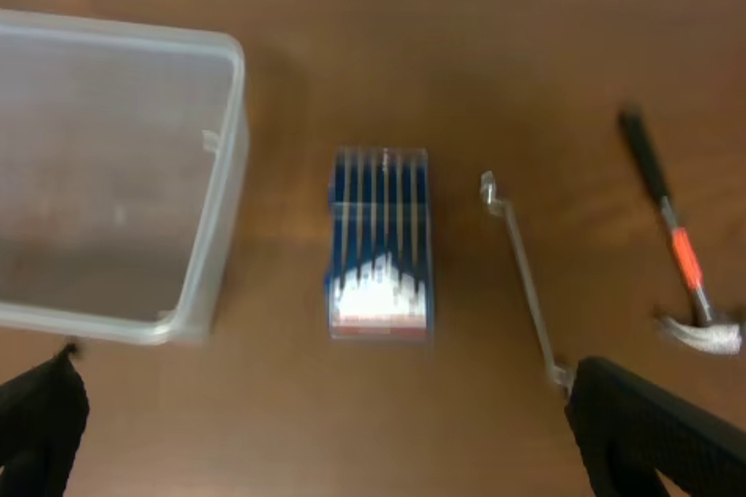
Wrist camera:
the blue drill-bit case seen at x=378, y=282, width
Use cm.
About 6.9 cm across.
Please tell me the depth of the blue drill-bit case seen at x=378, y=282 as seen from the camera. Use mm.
356 mm, roughly.
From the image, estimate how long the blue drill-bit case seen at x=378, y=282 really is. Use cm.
About 14.1 cm.
